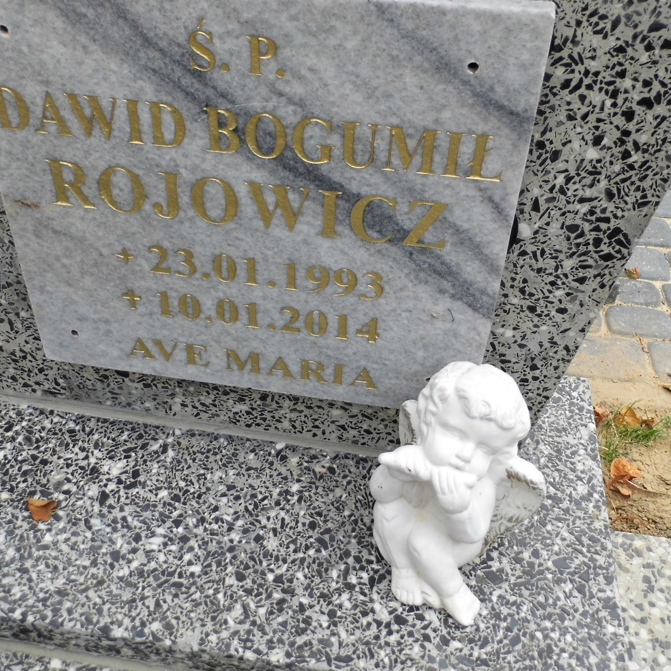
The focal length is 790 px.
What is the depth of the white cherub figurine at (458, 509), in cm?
69.1
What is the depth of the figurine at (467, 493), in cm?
69.1
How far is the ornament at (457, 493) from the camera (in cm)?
69.1
